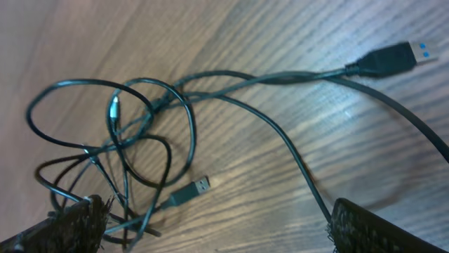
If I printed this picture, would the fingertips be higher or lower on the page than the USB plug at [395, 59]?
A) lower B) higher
A) lower
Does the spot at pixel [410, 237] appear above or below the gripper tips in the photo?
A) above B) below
B) below
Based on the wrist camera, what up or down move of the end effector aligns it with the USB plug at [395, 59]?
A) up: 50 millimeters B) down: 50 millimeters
A) up: 50 millimeters
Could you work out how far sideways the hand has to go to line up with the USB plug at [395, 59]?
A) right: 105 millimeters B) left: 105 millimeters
A) right: 105 millimeters
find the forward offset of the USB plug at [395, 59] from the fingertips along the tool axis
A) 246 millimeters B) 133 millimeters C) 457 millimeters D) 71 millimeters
D) 71 millimeters
